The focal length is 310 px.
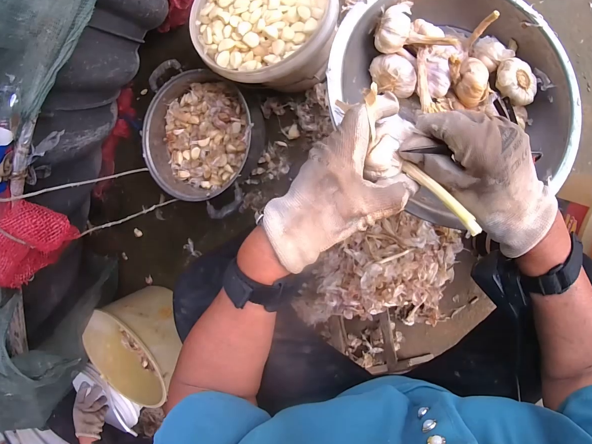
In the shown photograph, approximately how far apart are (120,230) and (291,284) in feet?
2.895

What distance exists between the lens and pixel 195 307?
0.309 m

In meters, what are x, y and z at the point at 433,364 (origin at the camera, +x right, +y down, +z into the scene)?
(0.200, 0.213, 0.388)

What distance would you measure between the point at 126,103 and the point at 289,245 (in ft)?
2.639

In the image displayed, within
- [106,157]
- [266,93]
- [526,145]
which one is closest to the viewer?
[526,145]

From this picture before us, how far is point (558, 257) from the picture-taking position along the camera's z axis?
6.97 inches

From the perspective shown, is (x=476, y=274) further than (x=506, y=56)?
No

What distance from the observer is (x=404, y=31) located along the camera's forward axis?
29.2 cm

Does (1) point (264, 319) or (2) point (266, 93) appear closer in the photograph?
(1) point (264, 319)

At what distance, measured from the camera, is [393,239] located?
60.6 centimetres

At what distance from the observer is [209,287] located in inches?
12.66

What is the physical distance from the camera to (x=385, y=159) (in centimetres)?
23.2

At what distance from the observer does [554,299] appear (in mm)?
188

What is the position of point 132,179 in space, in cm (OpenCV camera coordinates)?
(-50.3, -12.4, 83.9)

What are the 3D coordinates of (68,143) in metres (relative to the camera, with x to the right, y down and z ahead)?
(-0.395, -0.130, 0.410)

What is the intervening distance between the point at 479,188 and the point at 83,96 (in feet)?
1.845

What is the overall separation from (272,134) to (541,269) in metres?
0.626

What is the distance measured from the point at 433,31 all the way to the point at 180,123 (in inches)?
22.73

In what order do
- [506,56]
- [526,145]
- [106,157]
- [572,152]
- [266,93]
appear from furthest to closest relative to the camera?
1. [106,157]
2. [266,93]
3. [506,56]
4. [572,152]
5. [526,145]

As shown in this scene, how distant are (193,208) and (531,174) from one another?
0.796m

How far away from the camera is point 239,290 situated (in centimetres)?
24.3

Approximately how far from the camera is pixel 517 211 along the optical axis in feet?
0.589

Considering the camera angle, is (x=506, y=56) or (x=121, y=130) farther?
(x=121, y=130)
